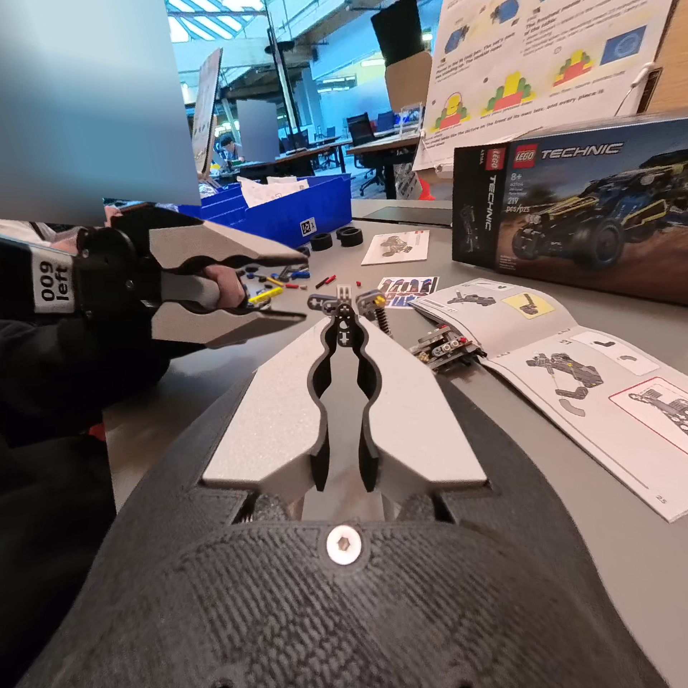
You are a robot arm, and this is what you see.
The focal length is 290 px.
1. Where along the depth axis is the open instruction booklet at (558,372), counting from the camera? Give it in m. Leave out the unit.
0.219
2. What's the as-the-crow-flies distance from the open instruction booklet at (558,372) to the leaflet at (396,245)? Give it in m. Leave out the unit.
0.354
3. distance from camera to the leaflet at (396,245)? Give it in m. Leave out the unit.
0.507
